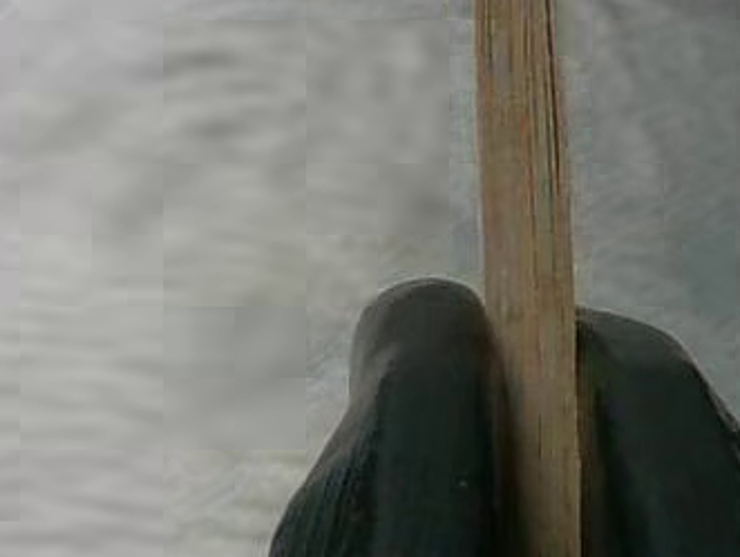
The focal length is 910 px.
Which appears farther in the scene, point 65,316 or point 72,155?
point 72,155

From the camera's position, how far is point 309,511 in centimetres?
6.6

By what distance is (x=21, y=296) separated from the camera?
0.41 meters

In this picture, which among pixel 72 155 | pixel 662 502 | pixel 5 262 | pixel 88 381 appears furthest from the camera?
pixel 72 155

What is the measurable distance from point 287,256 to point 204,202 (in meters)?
0.06

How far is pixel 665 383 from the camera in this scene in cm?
6.9

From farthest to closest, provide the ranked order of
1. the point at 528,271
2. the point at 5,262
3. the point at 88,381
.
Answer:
the point at 5,262, the point at 88,381, the point at 528,271

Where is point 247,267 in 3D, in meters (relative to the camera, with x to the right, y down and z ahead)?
(-0.056, -0.005, 0.432)

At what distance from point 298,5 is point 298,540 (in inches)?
26.80

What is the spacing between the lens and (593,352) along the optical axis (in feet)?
0.25

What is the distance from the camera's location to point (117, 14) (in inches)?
26.28

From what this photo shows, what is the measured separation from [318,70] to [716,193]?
270 millimetres

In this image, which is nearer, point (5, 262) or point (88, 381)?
point (88, 381)

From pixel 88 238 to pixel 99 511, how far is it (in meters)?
0.16

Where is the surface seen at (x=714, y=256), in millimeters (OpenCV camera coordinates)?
(184, -12, 471)

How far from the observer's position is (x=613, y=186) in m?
0.52

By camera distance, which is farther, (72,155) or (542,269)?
(72,155)

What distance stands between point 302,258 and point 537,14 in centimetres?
35.8

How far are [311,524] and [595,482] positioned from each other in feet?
0.07

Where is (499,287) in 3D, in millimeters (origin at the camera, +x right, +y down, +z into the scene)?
(12, 1, 83)

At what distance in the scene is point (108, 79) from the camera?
583 millimetres

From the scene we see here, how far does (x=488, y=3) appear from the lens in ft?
0.31

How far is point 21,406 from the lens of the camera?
0.35m
